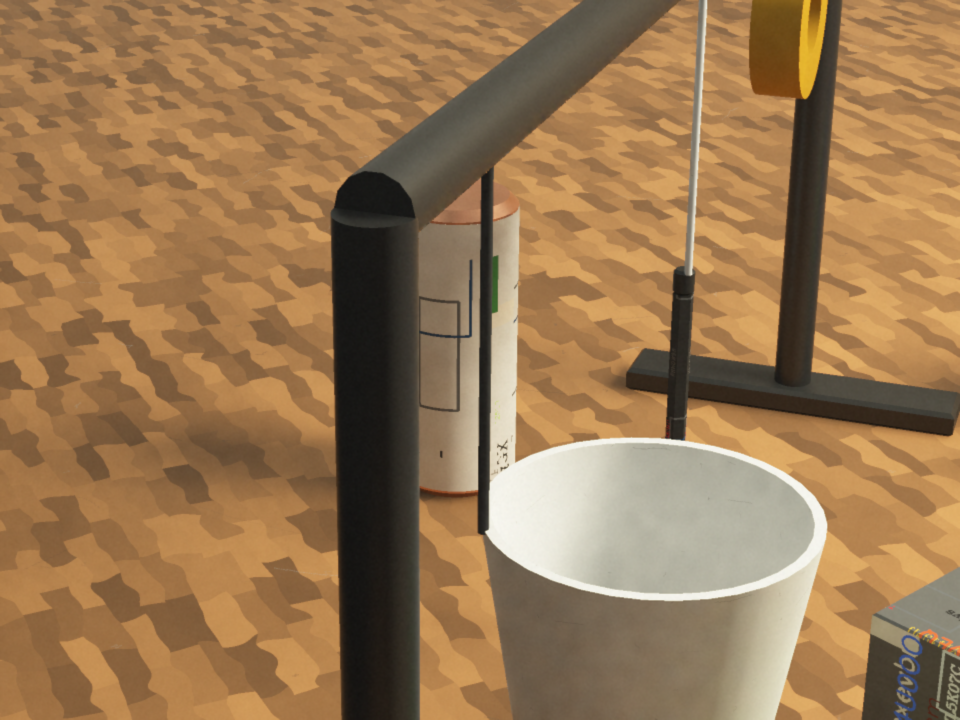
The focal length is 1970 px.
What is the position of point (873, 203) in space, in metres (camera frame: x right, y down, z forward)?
(0.249, -0.099, 1.248)

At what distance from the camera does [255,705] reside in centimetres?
72.0

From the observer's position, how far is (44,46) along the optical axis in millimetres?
1588

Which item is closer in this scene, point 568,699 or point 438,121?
point 438,121

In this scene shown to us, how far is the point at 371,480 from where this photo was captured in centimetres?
41.0

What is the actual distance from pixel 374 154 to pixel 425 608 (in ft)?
1.967

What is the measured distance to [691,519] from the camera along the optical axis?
1.802 feet

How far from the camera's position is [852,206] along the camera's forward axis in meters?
1.242

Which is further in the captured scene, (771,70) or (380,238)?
(771,70)

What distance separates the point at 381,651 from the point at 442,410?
0.427m

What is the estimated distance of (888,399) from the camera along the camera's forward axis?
944mm

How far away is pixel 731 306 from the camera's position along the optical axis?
3.558ft

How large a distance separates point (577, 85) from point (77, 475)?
1.513 ft

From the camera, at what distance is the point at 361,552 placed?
417mm

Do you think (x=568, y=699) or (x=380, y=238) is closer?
(x=380, y=238)

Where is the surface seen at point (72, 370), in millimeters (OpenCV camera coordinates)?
(-206, 5, 996)

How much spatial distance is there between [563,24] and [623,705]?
17.3 cm

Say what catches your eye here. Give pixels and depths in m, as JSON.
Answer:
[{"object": "can", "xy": [459, 342], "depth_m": 0.838}]
